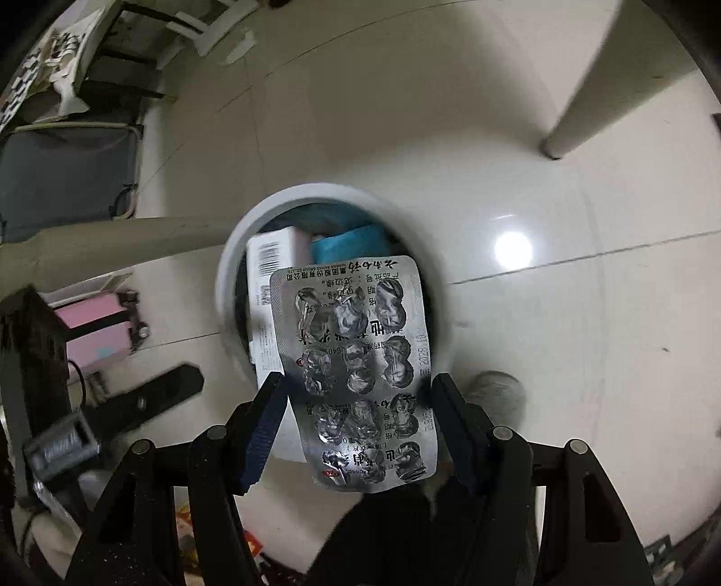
Find the distance between the empty blister pack at pixel [363, 374] and the camera. -> 112 millimeters
Find the distance between the surface at [595, 298] and the camera. -> 334 millimeters
Find the distance between the surface at [375, 329] and the camera. -> 112 millimeters
Find the distance between the surface at [536, 291] and the camera. -> 375 millimeters
